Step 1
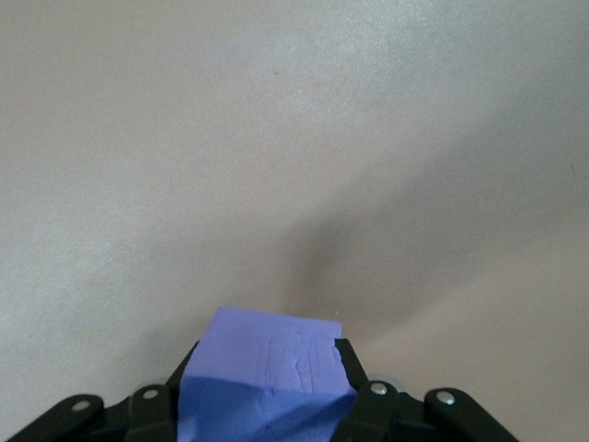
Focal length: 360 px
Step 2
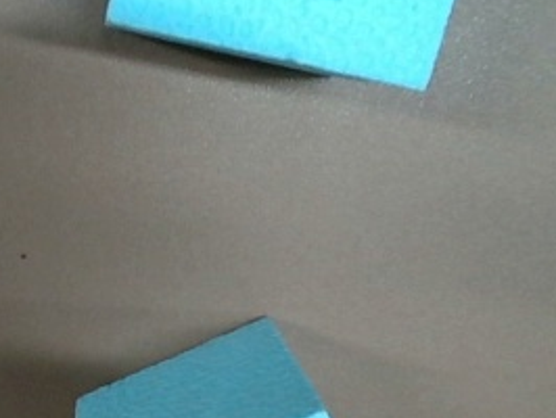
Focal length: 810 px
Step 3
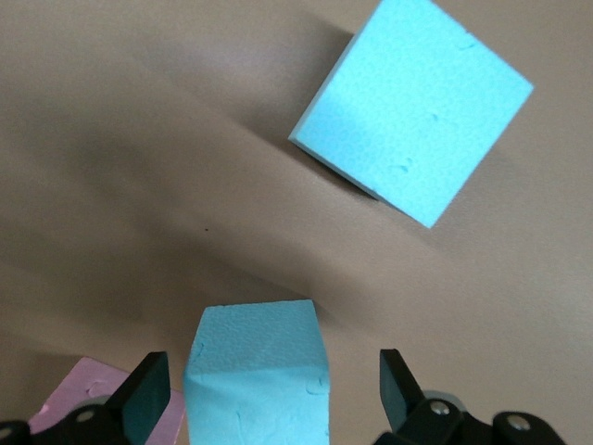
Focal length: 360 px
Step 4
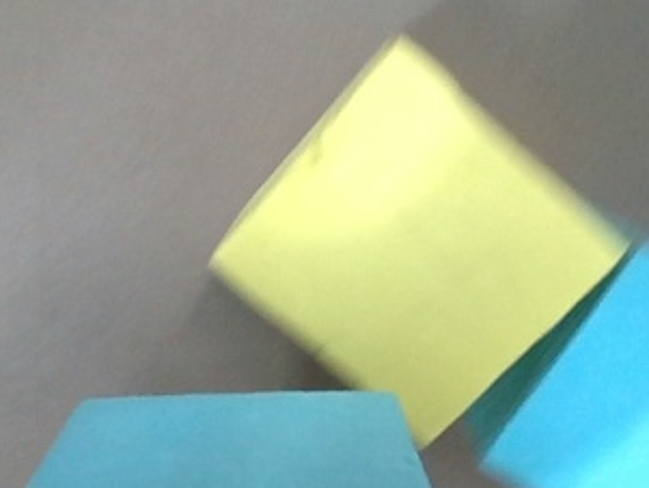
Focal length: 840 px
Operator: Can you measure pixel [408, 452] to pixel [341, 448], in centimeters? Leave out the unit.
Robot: 1.1
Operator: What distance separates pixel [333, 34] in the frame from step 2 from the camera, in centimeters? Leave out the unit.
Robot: 14.9
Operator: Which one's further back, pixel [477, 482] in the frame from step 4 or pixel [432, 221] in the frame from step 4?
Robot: pixel [477, 482] in the frame from step 4
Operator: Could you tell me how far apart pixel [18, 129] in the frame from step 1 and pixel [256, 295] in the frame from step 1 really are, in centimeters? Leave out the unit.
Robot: 17.5
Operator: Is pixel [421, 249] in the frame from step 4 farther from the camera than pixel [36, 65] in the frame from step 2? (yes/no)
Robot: No
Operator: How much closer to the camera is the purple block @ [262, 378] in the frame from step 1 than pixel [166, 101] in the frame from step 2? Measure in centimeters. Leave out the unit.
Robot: 8.4
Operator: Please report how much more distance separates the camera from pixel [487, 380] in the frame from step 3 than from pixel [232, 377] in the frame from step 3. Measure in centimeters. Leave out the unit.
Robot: 7.7
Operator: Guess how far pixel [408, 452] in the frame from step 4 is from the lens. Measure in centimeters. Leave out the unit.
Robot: 13.0
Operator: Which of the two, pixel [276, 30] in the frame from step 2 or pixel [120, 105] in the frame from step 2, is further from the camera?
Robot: pixel [120, 105] in the frame from step 2
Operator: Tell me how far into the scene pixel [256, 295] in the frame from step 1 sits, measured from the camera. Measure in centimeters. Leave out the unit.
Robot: 23.1
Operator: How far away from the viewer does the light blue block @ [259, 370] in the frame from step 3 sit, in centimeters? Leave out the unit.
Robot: 13.9
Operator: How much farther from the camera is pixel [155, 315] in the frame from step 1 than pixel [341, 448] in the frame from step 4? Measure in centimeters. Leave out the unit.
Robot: 10.0
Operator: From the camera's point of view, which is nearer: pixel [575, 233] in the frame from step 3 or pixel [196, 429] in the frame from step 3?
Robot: pixel [196, 429] in the frame from step 3
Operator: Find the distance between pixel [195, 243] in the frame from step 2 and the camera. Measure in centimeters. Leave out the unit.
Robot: 21.3
